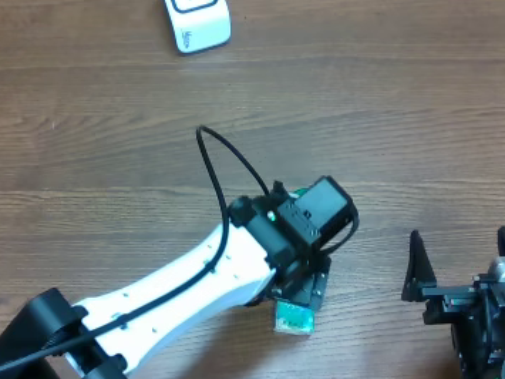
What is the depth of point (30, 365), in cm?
47.3
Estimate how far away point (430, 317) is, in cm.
71.3
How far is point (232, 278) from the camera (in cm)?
52.4
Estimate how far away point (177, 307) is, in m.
0.486
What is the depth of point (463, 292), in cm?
68.8
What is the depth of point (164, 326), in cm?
47.2
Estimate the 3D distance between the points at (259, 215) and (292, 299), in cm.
19.7
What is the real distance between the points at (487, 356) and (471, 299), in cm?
5.9
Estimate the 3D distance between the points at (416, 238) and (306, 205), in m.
0.175
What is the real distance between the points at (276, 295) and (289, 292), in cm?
1.5
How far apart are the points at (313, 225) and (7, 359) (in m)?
0.314
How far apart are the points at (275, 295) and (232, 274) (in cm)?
22.9
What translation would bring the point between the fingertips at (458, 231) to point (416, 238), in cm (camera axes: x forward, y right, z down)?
-1.2, -5.3, 0.8
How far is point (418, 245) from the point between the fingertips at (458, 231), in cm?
5.9
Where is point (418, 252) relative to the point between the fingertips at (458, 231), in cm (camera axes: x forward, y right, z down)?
-2.8, -5.5, 2.3
